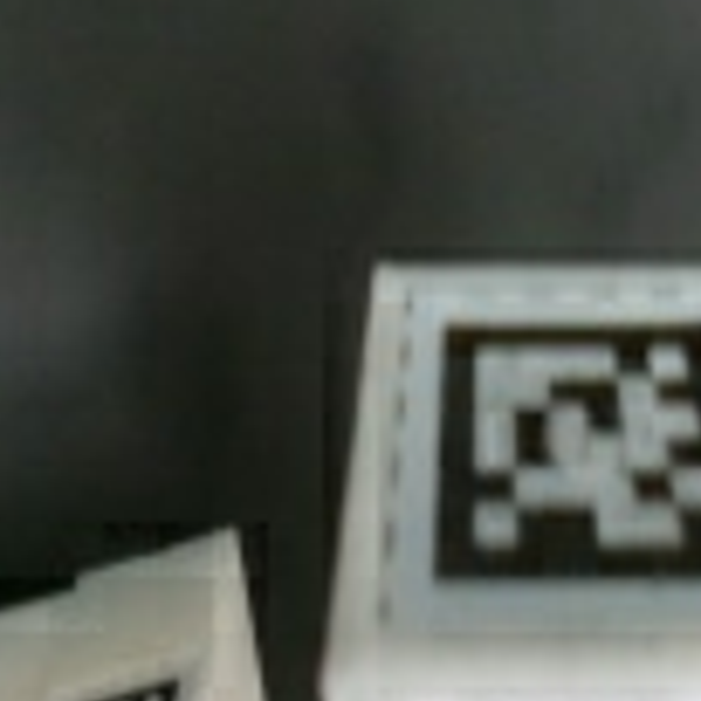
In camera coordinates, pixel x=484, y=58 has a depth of 7.4 in.
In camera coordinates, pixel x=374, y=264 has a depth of 7.8 in.
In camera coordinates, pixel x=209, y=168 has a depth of 7.8 in.
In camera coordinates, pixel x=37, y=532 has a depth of 8.6 in.
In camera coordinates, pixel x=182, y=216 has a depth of 7.9 in.
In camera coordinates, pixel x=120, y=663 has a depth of 7.8 in.
